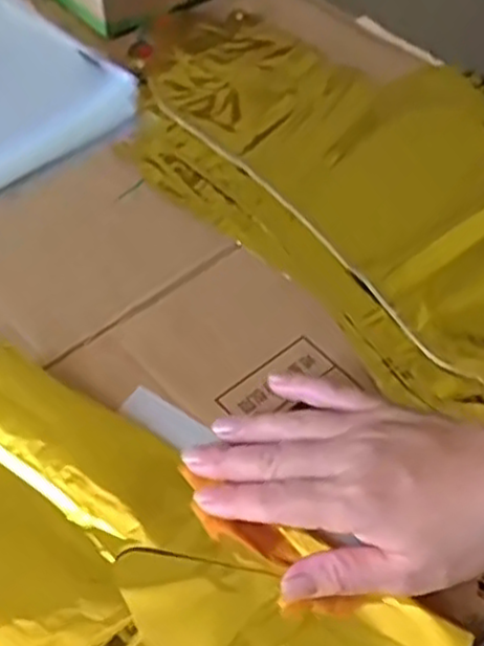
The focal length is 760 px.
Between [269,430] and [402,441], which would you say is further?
[269,430]

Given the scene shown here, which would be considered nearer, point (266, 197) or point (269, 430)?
point (269, 430)

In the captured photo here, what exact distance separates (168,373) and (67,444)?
0.069 m

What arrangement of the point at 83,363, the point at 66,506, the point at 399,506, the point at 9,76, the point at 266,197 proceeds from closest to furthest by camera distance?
the point at 399,506
the point at 66,506
the point at 83,363
the point at 266,197
the point at 9,76

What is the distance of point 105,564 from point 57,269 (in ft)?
0.632

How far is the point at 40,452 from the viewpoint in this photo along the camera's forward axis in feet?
1.230

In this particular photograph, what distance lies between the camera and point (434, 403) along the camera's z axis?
404 millimetres

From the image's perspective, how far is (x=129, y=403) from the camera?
40.1 cm

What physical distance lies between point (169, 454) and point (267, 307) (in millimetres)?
111

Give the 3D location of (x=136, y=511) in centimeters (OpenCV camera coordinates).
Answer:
(-5.2, 9.3, 36.4)

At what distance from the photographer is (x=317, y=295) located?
452 mm

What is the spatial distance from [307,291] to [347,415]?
0.115 metres

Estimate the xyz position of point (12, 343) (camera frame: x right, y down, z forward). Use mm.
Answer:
(-125, 13, 416)

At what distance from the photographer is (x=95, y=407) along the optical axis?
39.2cm

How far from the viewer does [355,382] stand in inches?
16.26

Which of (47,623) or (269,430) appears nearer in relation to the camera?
(47,623)

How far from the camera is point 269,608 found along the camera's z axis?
33.0cm

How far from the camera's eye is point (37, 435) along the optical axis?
38.0 centimetres

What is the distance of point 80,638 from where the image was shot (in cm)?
31.1

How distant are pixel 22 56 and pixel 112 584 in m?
0.407

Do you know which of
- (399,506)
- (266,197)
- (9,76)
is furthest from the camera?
(9,76)

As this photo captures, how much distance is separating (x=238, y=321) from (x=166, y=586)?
16.3 cm

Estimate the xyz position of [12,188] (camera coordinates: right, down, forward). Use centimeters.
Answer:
(-14.8, -8.2, 51.2)
